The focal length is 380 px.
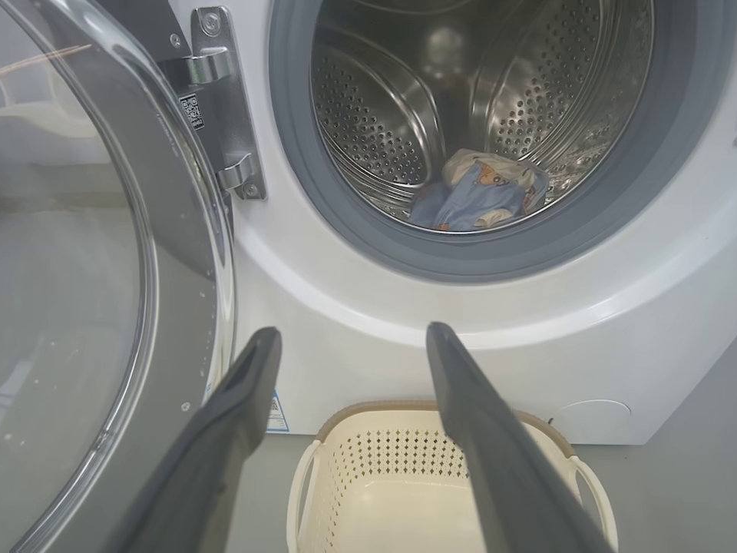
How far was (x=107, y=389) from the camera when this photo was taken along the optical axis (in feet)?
0.72

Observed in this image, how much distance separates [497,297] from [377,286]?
12.5cm

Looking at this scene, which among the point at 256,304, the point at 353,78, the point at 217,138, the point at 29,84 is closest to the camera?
the point at 29,84

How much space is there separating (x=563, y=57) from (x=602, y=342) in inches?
16.84

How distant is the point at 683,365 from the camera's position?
0.41m

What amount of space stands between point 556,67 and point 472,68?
0.421 feet

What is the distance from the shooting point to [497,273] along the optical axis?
375mm

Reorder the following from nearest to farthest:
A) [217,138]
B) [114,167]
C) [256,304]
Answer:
[114,167] < [217,138] < [256,304]

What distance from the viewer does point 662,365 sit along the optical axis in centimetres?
41.3

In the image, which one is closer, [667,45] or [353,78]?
[667,45]

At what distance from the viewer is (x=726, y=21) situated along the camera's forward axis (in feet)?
0.76

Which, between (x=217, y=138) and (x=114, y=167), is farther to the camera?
(x=217, y=138)

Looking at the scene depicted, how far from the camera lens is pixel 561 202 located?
395mm

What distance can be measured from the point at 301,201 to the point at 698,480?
0.63 metres

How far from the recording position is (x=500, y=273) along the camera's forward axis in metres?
0.37

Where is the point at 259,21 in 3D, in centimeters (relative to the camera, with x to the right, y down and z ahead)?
(-7.6, -17.7, 25.0)

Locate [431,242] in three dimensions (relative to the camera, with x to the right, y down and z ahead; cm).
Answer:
(6.4, -3.6, 39.2)

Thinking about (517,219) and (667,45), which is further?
(517,219)

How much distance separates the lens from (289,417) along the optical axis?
1.685 feet

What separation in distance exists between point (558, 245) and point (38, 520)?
41.2 centimetres

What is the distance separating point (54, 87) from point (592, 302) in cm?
44.2

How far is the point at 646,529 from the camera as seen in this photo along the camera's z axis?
1.497ft

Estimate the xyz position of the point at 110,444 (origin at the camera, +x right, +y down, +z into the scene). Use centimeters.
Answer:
(-15.1, 9.8, 21.5)
